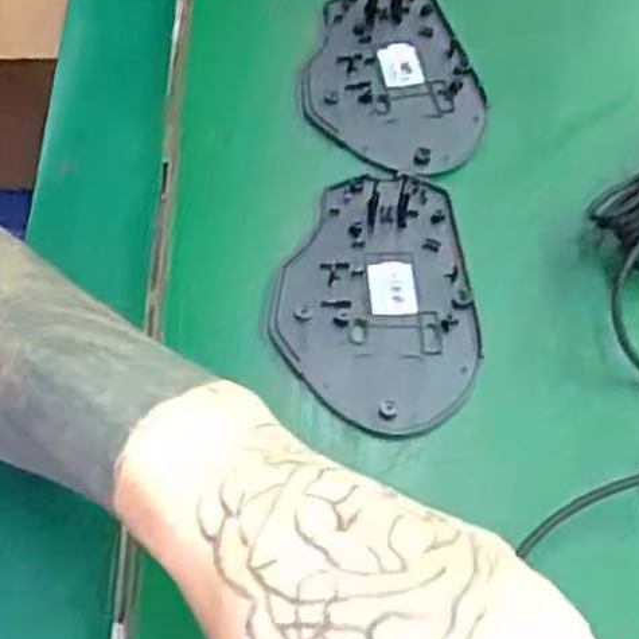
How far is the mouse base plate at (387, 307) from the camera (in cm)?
35.8
